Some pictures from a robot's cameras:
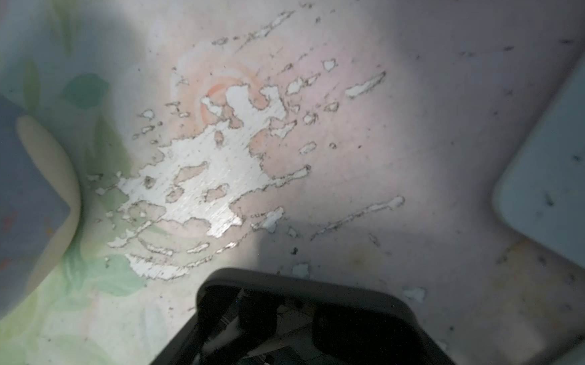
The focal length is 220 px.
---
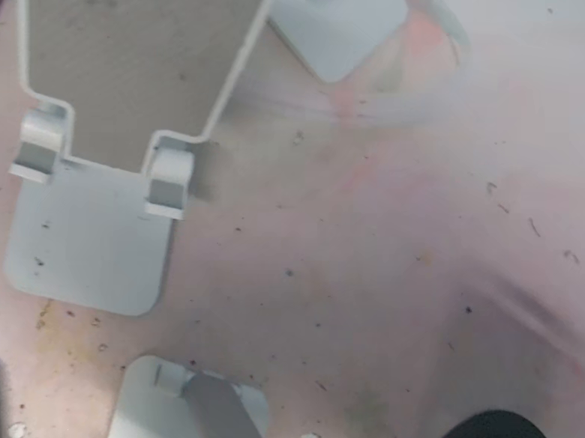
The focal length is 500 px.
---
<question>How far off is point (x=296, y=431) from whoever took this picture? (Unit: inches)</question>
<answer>9.2 inches.</answer>
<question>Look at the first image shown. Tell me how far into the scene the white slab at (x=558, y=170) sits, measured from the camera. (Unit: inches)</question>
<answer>3.0 inches.</answer>
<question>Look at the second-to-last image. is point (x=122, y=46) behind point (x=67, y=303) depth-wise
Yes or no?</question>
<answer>No.</answer>
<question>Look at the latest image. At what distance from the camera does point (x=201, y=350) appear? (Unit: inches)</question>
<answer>8.8 inches.</answer>
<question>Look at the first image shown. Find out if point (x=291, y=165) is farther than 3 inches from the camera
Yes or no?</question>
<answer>Yes.</answer>
